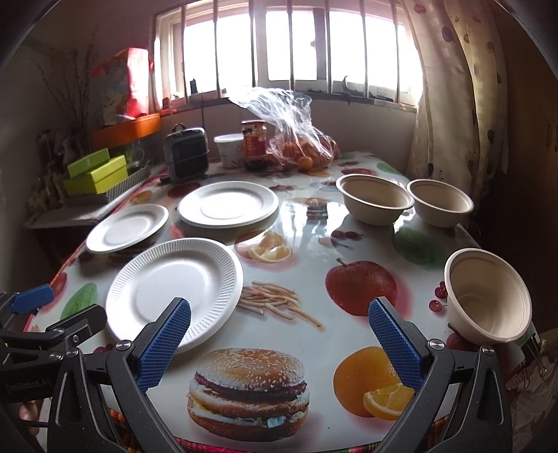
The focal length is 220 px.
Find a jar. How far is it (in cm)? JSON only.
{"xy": [254, 129], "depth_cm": 48.8}
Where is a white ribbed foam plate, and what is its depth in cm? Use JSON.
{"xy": [194, 269], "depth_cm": 24.9}
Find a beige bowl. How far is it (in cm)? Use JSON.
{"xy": [376, 209], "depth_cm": 27.0}
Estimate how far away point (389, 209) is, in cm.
26.2
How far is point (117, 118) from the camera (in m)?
0.525
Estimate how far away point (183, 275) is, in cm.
24.1
